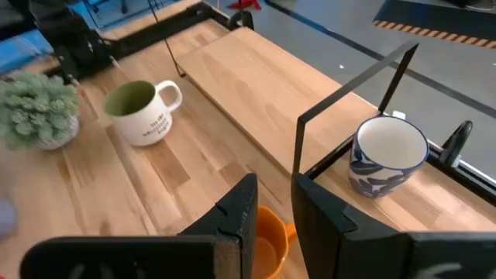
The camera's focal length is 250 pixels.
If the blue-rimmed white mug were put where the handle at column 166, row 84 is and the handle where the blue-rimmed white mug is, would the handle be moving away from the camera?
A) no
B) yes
A
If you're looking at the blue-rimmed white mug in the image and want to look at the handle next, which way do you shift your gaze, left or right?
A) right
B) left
B
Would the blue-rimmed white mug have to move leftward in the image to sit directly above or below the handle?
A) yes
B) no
A
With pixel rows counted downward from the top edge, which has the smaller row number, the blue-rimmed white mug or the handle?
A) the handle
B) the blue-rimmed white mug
A
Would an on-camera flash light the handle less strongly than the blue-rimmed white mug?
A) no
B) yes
B
